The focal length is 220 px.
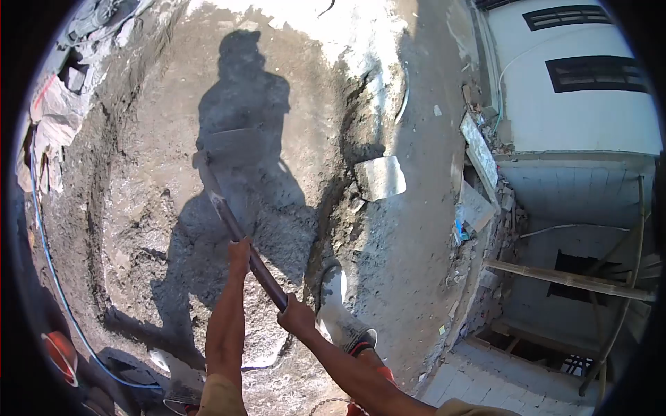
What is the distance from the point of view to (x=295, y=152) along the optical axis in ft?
2.76

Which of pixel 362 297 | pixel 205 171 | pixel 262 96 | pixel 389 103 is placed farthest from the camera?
pixel 362 297

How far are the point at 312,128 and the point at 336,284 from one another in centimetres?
62.7

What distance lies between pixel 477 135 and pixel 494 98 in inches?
22.06

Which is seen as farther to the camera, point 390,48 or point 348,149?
point 390,48

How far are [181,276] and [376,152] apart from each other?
93.4cm

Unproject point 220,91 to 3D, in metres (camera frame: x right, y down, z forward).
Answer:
(-0.478, -0.454, 0.659)

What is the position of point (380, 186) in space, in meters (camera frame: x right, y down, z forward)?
(0.145, -0.075, 0.795)

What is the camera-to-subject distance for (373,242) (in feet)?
2.82

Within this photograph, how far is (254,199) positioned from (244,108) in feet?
1.19

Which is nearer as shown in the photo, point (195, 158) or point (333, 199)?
point (195, 158)

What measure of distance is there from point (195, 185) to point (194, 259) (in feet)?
0.89

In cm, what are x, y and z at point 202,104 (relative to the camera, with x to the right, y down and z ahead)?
(-54.5, -40.1, 64.4)

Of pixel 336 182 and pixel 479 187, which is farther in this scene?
pixel 479 187

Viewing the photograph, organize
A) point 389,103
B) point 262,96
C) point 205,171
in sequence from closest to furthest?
point 205,171
point 262,96
point 389,103

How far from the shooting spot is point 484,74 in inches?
58.20

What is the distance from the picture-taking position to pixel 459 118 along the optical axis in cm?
132.7

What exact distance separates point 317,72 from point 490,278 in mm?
2438

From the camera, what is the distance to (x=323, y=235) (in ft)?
2.75

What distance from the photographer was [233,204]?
74.5 centimetres

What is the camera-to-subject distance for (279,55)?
2.357 feet

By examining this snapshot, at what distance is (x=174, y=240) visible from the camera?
23.85 inches

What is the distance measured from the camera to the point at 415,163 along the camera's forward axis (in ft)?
3.75
